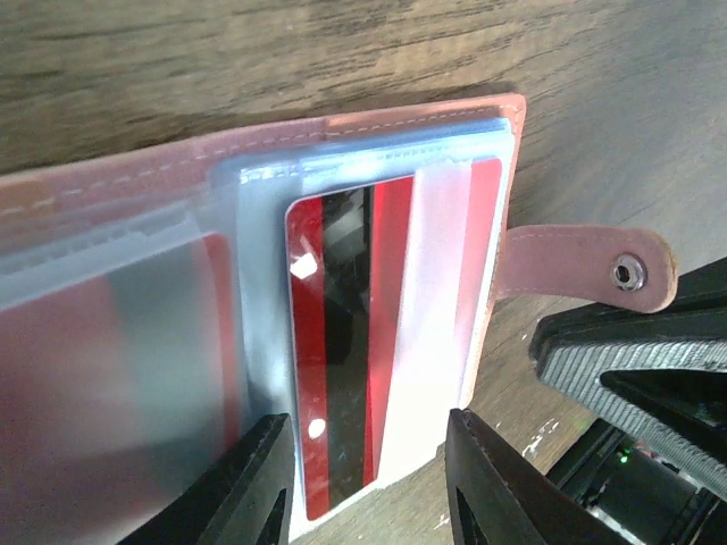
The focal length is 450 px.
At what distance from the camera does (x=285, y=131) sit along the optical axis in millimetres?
73

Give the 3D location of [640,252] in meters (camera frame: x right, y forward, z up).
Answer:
(0.066, 0.106, 0.006)

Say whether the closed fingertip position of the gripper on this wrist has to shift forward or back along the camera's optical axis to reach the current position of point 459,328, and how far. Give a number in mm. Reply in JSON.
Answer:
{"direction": "forward", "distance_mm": 21}

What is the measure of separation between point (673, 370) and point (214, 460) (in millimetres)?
129

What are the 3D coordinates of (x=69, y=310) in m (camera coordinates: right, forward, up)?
(-0.042, 0.062, -0.005)

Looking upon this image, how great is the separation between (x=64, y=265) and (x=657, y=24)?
173mm

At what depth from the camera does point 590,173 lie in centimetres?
15.3

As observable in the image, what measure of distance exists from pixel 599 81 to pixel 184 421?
14.2 cm

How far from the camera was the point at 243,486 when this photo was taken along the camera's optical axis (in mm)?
64

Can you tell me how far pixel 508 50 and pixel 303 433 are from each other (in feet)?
0.318

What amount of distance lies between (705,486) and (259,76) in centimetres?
15.5

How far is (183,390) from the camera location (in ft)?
0.259

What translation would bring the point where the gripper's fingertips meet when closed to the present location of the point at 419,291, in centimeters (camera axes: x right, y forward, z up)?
(1.1, 0.4, 3.1)

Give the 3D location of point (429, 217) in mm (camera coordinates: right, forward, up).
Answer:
(13, 91, 12)

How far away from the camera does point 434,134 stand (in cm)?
8.8

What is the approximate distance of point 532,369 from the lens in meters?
0.198

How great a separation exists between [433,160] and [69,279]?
6.4 centimetres

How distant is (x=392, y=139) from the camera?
0.272 feet

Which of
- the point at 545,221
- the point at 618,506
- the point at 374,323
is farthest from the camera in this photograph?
the point at 618,506

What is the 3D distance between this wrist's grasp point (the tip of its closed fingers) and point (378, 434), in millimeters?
20

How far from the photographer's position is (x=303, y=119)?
0.246 feet

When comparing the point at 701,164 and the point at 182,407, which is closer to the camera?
the point at 182,407

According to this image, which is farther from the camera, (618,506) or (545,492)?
(618,506)

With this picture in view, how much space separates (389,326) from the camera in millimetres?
97

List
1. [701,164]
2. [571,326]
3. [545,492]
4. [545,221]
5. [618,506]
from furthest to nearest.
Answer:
1. [618,506]
2. [701,164]
3. [545,221]
4. [571,326]
5. [545,492]

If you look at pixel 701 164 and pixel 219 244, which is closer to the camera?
pixel 219 244

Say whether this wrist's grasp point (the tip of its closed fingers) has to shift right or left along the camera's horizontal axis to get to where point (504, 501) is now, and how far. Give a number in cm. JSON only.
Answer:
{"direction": "right", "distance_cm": 1.8}
